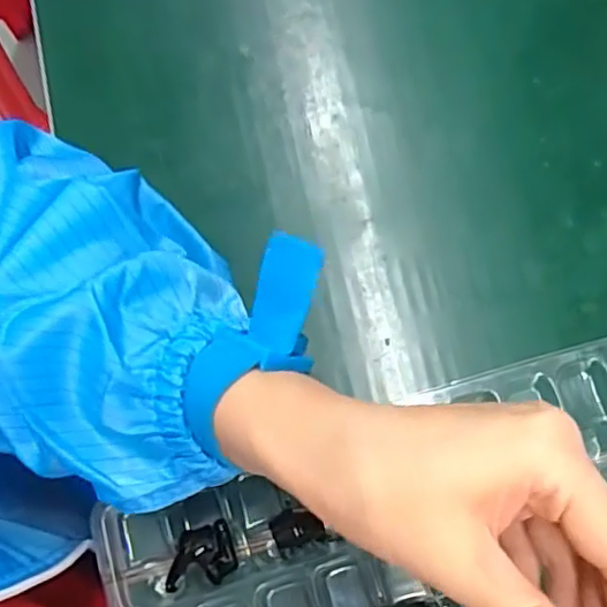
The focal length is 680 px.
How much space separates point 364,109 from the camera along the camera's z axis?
36.8 centimetres

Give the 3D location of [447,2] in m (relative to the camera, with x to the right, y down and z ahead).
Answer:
(0.080, -0.155, 0.387)

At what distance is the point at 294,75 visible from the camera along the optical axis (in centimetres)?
37.8

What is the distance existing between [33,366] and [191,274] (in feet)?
0.196

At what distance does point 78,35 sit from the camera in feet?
1.274

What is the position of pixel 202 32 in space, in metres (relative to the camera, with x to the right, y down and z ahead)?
(-0.048, -0.135, 0.397)

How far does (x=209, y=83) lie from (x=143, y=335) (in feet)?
0.606

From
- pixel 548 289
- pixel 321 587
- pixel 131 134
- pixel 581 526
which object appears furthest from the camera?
pixel 131 134

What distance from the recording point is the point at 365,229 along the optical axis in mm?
342

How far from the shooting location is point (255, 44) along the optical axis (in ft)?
1.267

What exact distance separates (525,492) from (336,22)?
0.293m

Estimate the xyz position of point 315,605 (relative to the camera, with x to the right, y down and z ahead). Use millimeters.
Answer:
(4, 120, 256)

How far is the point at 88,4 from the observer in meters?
0.406

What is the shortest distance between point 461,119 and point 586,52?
0.082m

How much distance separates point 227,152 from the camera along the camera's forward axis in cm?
36.7

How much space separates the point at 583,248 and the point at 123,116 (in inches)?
9.23

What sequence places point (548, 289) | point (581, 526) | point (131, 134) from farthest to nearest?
point (131, 134) > point (548, 289) > point (581, 526)

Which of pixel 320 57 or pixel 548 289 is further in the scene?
pixel 320 57

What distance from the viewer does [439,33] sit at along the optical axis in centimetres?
38.1

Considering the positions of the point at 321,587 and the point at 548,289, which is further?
the point at 548,289

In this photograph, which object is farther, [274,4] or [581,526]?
[274,4]

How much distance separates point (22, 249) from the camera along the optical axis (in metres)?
0.260

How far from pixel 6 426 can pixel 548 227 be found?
0.252 metres
